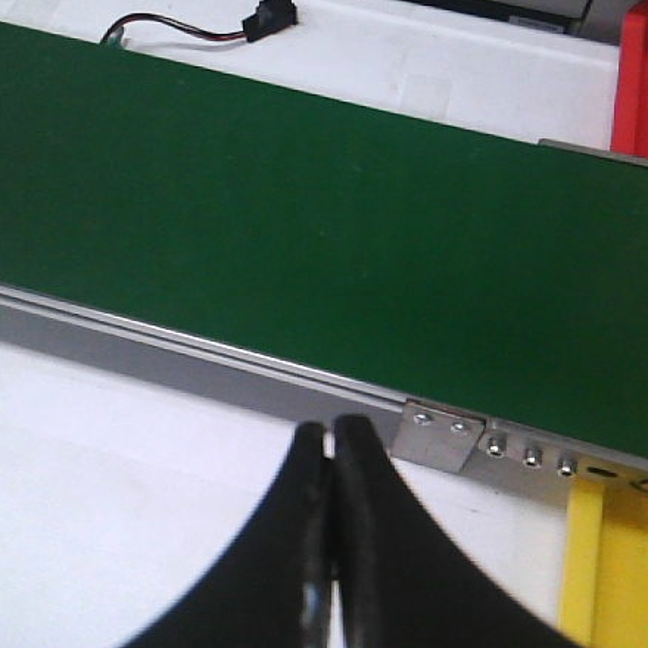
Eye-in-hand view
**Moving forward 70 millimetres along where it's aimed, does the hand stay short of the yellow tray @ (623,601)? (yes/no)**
Yes

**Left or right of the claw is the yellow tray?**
Easy: right.

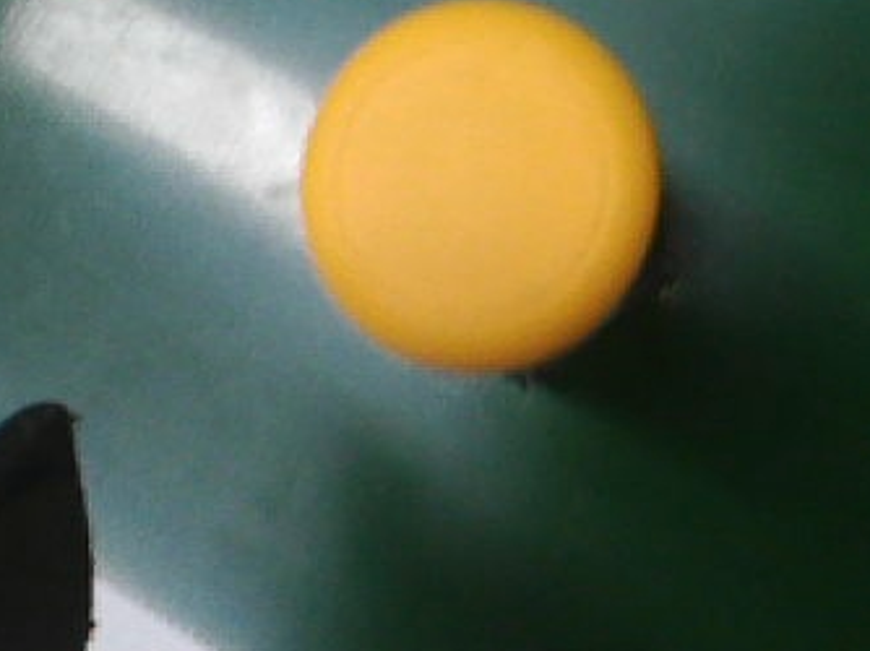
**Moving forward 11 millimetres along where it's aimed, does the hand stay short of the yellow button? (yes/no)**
Yes

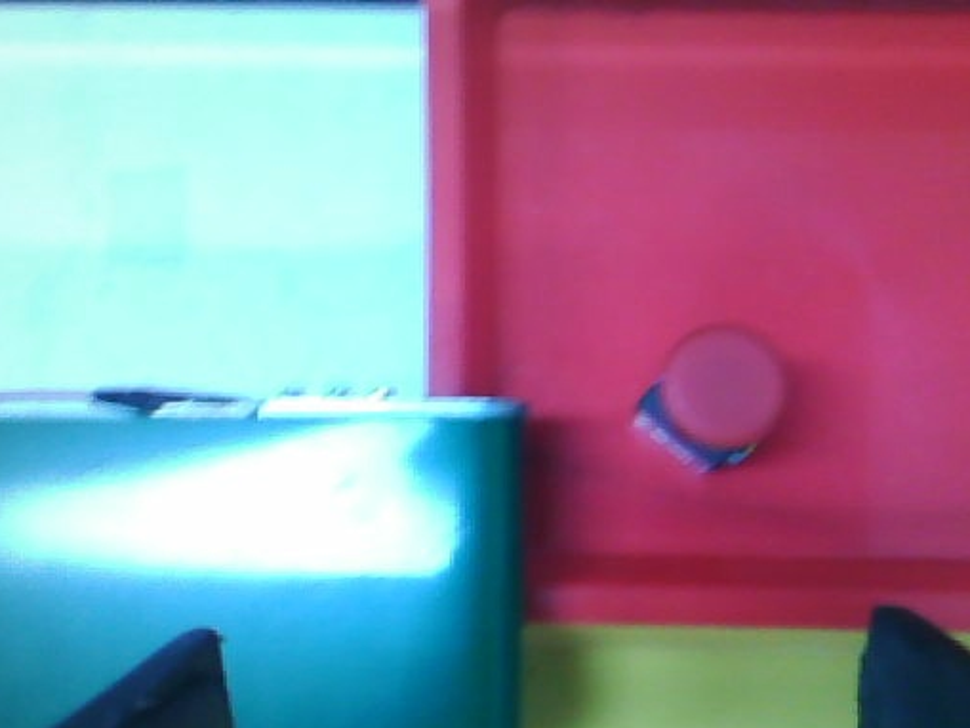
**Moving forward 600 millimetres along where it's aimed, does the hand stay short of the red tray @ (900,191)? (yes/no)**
No

